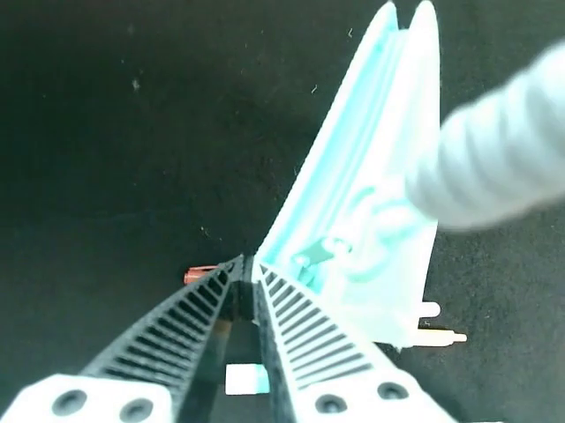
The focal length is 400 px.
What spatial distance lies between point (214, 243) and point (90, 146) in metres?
0.105

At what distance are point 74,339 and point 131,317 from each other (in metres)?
0.041

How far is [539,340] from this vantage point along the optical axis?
311 mm

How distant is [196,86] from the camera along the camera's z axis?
0.911ft

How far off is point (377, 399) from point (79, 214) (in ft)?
0.818

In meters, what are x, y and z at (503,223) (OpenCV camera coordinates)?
(0.174, 0.013, 0.304)

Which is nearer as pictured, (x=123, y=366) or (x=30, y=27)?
(x=123, y=366)

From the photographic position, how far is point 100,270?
27.4 centimetres

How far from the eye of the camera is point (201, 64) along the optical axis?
0.277 metres

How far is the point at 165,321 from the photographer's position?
0.099m

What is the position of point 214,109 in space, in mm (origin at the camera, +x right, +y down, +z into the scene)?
(-40, -68, 279)

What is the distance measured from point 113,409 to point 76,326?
0.236m

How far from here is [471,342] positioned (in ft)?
1.003

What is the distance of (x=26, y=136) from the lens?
266 millimetres

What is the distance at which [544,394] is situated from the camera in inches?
12.19

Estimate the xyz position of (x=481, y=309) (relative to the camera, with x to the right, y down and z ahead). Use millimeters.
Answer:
(158, 78, 305)

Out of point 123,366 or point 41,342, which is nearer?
point 123,366

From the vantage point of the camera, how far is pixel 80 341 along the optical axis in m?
0.275

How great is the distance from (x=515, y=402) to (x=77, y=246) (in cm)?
34.3

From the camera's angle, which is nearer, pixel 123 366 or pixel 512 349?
pixel 123 366

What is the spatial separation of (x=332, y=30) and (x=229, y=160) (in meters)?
0.118
